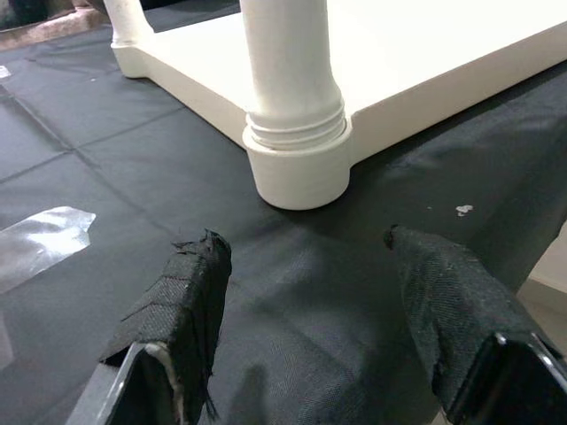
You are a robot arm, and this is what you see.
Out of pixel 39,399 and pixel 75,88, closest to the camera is pixel 39,399.
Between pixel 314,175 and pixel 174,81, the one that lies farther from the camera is pixel 174,81.
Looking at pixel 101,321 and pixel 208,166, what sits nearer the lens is pixel 101,321.
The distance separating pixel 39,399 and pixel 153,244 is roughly 7.8 cm.
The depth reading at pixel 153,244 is 18.5 cm.
